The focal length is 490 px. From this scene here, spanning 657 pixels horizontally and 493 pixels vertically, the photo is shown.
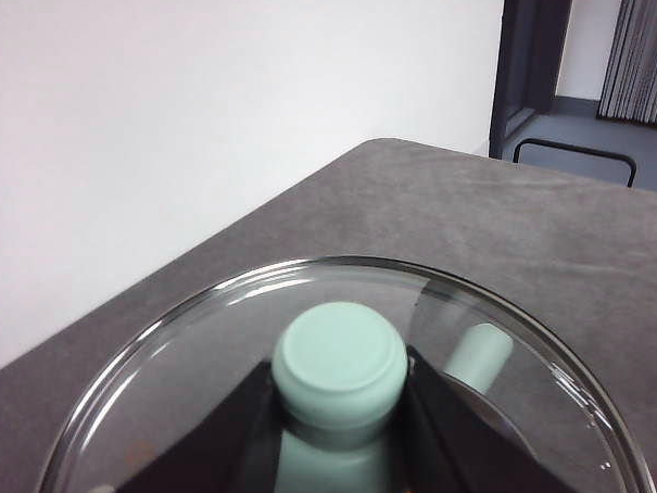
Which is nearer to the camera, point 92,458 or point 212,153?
point 92,458

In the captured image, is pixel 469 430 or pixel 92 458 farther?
pixel 92 458

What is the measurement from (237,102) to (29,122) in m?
0.25

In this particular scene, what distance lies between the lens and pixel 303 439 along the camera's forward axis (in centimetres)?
10.8

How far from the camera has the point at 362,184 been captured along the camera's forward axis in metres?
0.76

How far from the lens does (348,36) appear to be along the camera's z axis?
77.4 cm

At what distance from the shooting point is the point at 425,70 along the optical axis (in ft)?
3.31

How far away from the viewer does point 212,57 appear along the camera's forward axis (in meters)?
0.58

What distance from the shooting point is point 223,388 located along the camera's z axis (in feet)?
0.55

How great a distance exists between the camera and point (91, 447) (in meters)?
0.14

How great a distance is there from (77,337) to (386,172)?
0.49m

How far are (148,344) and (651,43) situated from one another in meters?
3.30

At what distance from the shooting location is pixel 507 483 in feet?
0.22

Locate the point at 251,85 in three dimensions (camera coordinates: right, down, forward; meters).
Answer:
(-0.100, -0.209, 0.645)

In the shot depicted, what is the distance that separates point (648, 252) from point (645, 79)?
2780 millimetres

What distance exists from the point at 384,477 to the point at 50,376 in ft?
1.52

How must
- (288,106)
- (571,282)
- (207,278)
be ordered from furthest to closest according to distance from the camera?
(288,106) > (207,278) > (571,282)

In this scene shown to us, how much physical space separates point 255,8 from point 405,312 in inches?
21.59

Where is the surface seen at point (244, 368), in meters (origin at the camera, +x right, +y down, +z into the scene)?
(-0.029, 0.042, 0.172)

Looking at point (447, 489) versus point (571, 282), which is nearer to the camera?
point (447, 489)

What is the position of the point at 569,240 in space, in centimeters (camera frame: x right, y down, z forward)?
(29.8, -0.7, 60.5)

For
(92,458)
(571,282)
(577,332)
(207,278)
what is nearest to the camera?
(92,458)

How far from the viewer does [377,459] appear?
0.11 metres
